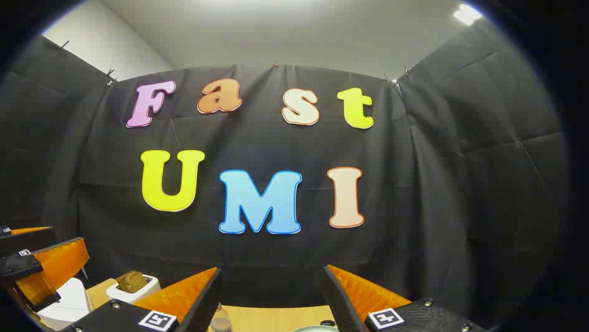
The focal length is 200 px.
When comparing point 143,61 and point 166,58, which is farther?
point 166,58

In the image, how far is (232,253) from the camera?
27.03 inches

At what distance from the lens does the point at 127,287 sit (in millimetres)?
311

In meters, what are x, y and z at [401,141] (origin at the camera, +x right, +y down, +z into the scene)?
(0.591, -0.168, 0.982)

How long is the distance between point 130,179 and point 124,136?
273 millimetres

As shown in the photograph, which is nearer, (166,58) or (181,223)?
(181,223)

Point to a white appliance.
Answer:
(64,307)

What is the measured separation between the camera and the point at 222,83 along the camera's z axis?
0.92m

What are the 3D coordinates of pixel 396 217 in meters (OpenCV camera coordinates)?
(0.499, 0.260, 0.842)

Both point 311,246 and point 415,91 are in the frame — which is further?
point 415,91

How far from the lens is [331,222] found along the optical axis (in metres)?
0.79

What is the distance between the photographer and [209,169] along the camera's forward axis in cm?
77.5

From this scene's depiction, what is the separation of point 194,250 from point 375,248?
0.79 meters

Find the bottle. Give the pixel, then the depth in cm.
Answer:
(223,326), 30.8 cm

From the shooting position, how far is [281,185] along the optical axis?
2.649 ft

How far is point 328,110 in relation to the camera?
995 millimetres

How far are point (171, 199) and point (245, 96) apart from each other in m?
0.64

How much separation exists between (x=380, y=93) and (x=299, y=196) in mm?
925

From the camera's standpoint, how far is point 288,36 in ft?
5.93

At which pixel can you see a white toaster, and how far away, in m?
(147,289), 0.359 m
